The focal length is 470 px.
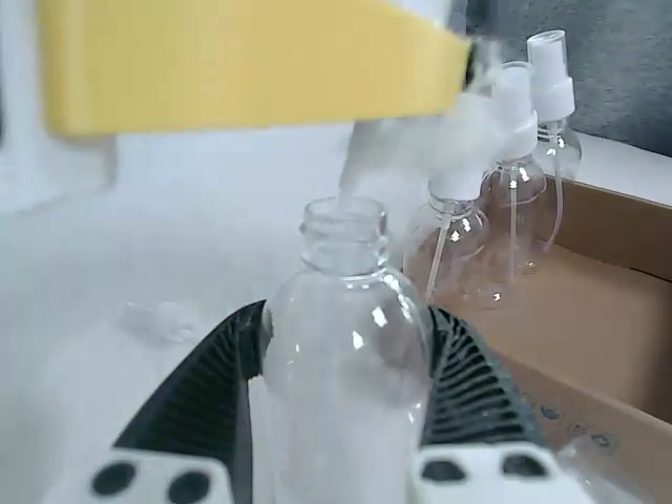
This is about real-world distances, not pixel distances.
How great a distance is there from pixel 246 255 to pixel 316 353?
0.257m

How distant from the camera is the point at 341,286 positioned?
109mm

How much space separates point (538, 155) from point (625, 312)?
12.1 centimetres

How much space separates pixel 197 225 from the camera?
389 millimetres

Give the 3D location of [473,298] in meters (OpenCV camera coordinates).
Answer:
(0.086, 0.031, 0.314)

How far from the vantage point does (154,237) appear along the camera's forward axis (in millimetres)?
378

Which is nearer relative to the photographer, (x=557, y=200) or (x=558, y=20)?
(x=557, y=200)

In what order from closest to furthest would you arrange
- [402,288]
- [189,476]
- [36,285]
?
1. [189,476]
2. [402,288]
3. [36,285]

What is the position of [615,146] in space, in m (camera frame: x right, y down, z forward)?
(0.271, -0.105, 0.472)

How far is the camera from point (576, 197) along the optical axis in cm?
30.3

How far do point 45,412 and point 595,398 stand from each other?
0.279 metres

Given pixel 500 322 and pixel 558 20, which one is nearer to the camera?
pixel 500 322

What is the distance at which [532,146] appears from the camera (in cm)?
23.9

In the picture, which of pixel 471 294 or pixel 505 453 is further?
pixel 471 294

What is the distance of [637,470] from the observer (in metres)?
0.205

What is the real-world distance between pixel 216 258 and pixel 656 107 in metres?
0.416

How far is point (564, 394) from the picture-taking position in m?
0.199

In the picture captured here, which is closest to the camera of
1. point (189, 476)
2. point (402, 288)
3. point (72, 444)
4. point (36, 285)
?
point (189, 476)

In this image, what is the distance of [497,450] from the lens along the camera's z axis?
0.079m

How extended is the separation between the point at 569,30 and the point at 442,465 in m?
0.491

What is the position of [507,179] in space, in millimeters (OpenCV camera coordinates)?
(89, -40, 258)

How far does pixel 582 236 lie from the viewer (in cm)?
32.2

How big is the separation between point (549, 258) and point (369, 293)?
27.0 cm
